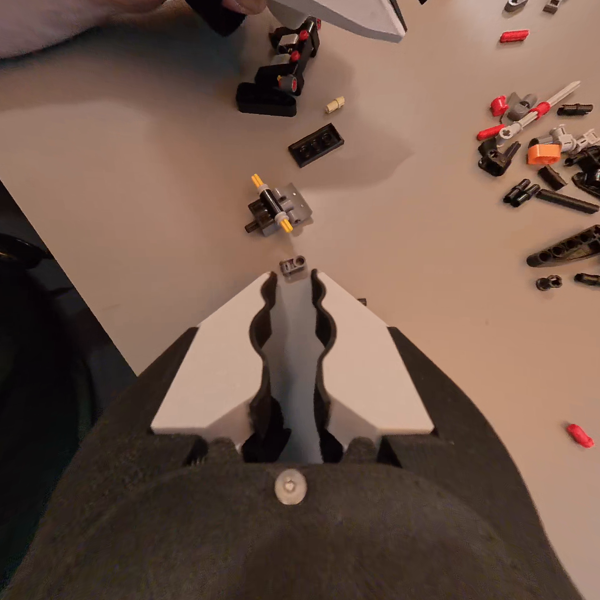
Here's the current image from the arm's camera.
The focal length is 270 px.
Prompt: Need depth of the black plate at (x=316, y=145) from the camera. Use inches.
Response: 6.8 inches

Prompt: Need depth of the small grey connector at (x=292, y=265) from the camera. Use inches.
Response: 6.2 inches

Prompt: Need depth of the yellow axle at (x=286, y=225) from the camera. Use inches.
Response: 5.8 inches

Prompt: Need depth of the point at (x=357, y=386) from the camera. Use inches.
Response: 2.9 inches

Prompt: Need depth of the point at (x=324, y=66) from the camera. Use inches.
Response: 7.2 inches

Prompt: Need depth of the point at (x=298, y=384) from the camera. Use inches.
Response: 5.9 inches

